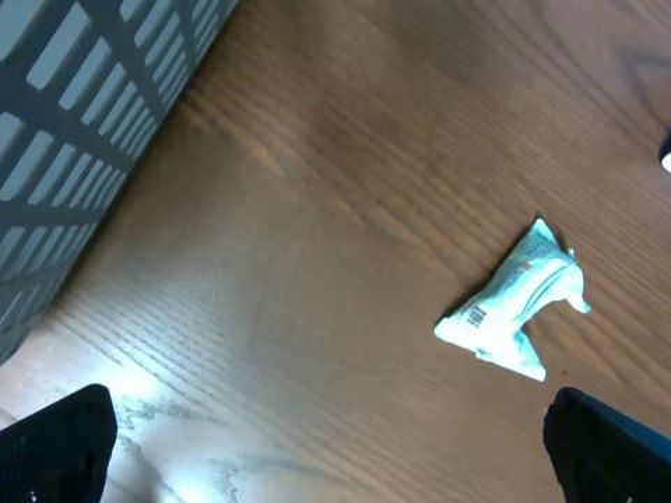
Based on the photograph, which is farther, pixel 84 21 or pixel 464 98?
pixel 464 98

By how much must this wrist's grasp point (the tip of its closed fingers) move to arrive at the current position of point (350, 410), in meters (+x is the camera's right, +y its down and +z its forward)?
(0.014, 0.092, 0.265)

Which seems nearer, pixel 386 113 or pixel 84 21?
pixel 84 21

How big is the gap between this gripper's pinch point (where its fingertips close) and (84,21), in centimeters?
13.1

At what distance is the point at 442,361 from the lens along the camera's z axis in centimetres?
37.3

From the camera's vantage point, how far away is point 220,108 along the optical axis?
13.36 inches

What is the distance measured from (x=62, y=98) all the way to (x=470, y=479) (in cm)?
39.1

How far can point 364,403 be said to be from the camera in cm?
36.2

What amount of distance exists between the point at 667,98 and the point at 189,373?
1.550 ft

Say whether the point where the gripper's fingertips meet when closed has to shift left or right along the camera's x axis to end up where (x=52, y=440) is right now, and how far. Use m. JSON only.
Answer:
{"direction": "left", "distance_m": 0.046}

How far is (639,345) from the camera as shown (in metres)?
0.41

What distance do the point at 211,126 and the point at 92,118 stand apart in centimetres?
16.2

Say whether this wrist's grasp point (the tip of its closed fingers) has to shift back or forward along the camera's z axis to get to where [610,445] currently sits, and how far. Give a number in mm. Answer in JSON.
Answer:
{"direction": "back", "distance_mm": 19}

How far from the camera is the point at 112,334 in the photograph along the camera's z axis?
32.8 centimetres

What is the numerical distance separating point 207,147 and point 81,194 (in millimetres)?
126

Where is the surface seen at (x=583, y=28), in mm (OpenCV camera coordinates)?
(214, -193, 393)

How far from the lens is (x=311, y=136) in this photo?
35.2 cm

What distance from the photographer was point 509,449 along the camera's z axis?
0.39m

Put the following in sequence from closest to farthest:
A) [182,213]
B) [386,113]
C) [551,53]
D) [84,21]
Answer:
[84,21], [182,213], [386,113], [551,53]

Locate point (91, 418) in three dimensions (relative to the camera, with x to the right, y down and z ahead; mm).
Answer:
(-49, 33, 89)

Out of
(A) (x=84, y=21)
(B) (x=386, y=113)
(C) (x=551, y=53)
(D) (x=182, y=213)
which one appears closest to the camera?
(A) (x=84, y=21)

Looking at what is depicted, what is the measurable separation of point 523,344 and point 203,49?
315mm

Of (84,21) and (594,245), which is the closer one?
(84,21)

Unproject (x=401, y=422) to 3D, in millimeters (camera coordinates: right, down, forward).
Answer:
(53, 139, 368)

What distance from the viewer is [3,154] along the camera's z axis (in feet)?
0.44

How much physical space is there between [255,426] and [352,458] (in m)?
0.08

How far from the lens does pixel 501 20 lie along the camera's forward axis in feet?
1.24
